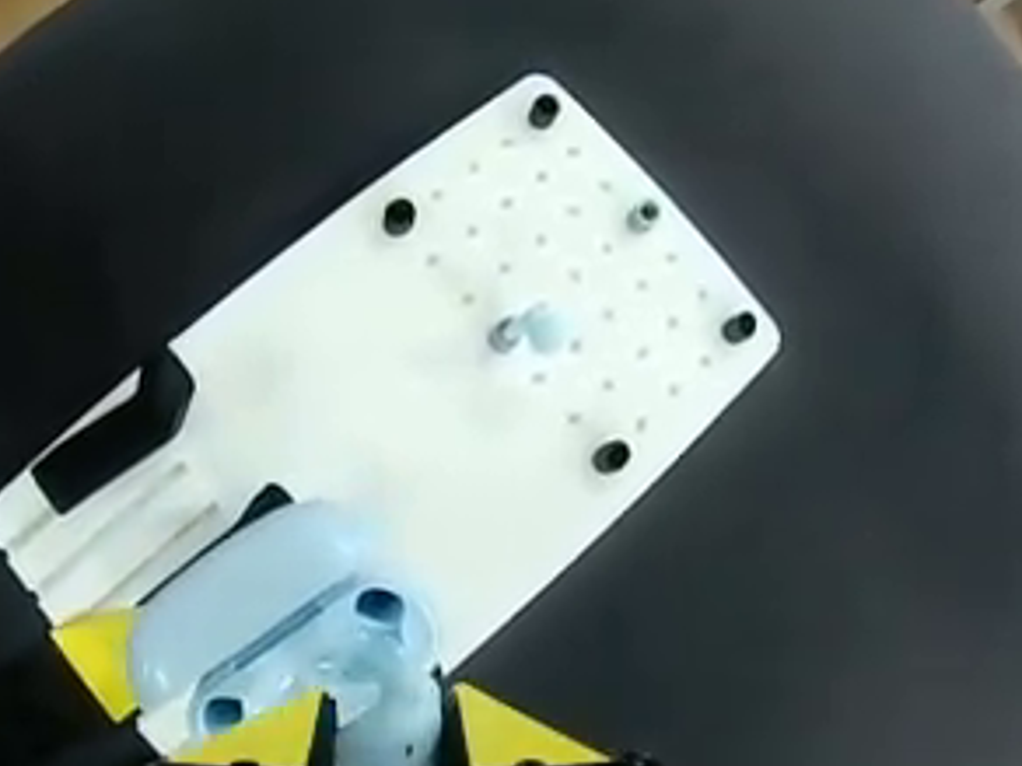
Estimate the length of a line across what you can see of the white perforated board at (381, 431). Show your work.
Physical size ≈ 15.8 cm
Opposite edges: (250, 280), (527, 600)
Size in pixels = √((527 − 250)² + (600 − 280)²) = 423 px
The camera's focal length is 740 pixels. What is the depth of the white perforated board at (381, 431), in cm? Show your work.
Depth = focal length × physical size ÷ size in pixels = 740 × 15.8 ÷ 423 = 27.6 cm
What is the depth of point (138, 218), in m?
0.277
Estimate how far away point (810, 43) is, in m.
0.325
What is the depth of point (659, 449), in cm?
27.8
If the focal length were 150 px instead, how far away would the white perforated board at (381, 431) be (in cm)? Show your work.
Depth = focal length × physical size ÷ size in pixels = 150 × 15.8 ÷ 423 = 5.6 cm
